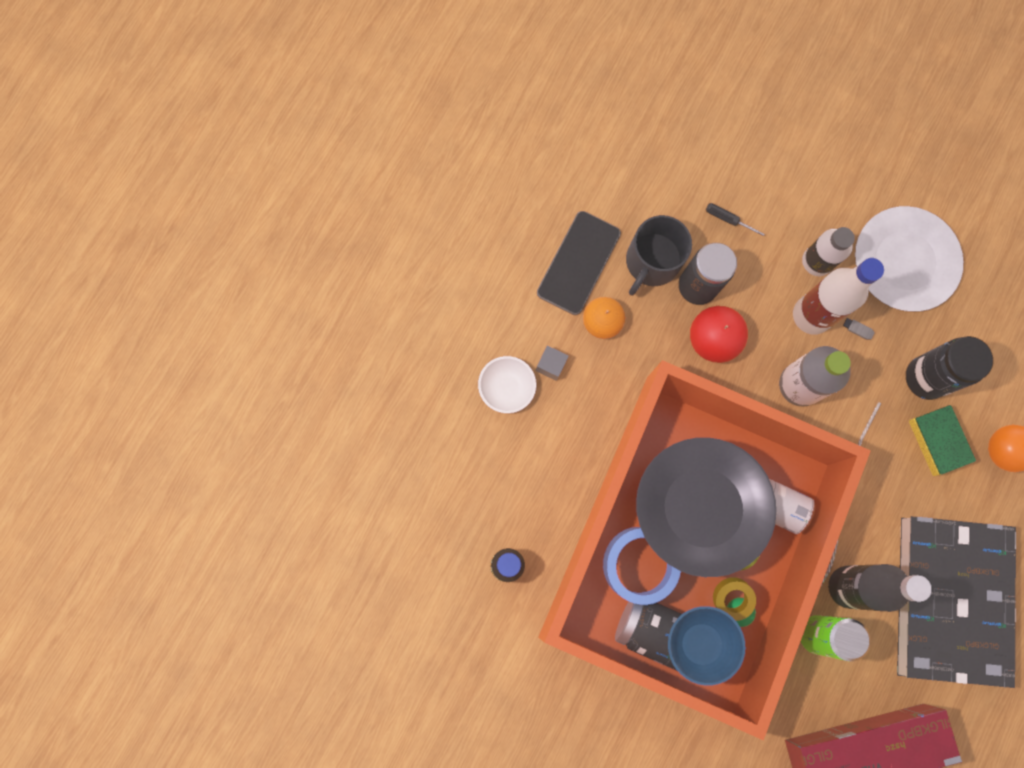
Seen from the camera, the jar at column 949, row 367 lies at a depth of 1.39 m.
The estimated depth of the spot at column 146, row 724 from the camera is 1.40 m.
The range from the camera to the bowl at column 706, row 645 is 1.36 m.
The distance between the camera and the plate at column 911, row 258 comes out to 1.56 m.
